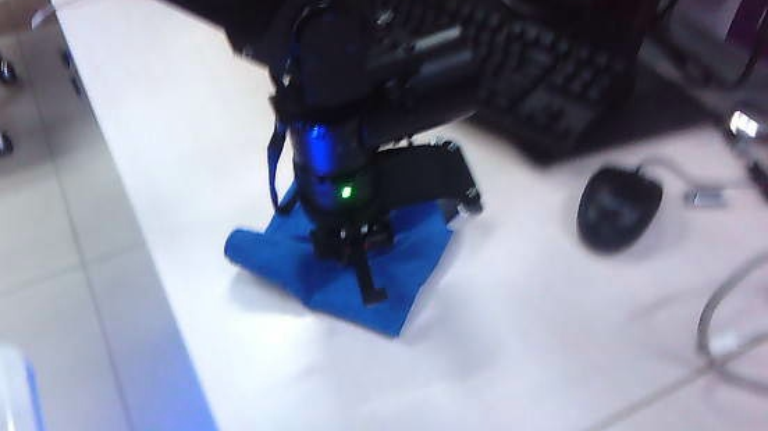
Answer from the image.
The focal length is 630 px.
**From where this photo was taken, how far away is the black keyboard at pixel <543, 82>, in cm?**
That's 64.4 cm.

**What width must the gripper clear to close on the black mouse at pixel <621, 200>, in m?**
Maybe 0.058 m.

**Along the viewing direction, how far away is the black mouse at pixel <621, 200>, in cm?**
54.8 cm, roughly.

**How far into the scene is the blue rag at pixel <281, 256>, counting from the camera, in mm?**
About 517 mm.

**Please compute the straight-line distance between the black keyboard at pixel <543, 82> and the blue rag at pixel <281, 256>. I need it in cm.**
About 33.3 cm, straight-line.

